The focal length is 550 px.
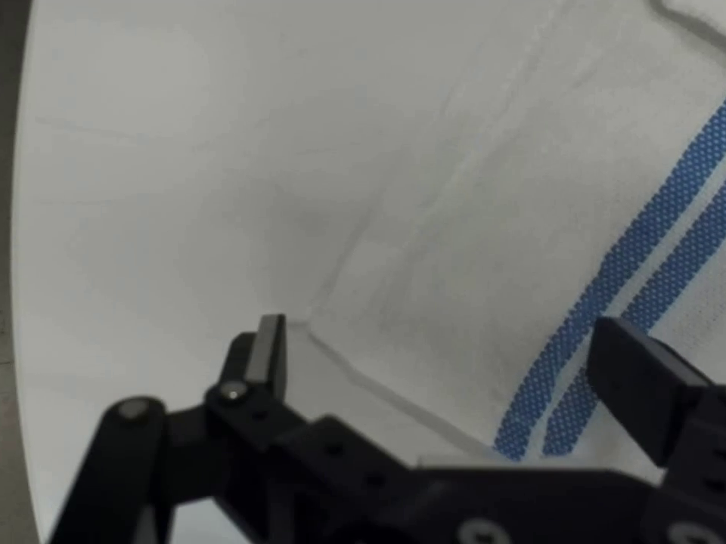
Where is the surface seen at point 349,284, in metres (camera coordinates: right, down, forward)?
(-0.004, 0.004, 0.168)

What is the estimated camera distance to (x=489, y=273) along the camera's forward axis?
0.169 meters

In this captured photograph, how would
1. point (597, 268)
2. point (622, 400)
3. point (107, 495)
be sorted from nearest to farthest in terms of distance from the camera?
point (107, 495)
point (622, 400)
point (597, 268)

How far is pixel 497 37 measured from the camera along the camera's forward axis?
0.160 metres

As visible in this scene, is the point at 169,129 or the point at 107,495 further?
the point at 169,129

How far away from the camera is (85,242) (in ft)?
0.538

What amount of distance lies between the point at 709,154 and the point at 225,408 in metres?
0.152

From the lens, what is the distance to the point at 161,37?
0.514 feet

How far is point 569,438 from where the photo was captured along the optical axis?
6.93 inches

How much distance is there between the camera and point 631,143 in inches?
6.51

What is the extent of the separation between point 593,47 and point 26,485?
3.452 ft

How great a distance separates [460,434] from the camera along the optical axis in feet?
0.576

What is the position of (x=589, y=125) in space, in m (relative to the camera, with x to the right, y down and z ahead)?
(0.065, -0.042, 0.164)

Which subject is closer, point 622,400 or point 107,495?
point 107,495

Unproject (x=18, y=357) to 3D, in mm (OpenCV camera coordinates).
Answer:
(-108, 27, 169)

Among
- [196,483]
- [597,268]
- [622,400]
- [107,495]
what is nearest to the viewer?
[107,495]

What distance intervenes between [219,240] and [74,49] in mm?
69

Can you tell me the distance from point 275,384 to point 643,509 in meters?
0.074

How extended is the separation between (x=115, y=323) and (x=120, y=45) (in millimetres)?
82

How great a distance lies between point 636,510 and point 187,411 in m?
0.084

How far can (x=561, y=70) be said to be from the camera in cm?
16.2

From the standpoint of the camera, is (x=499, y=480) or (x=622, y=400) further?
(x=622, y=400)

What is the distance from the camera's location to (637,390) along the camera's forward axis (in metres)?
0.142
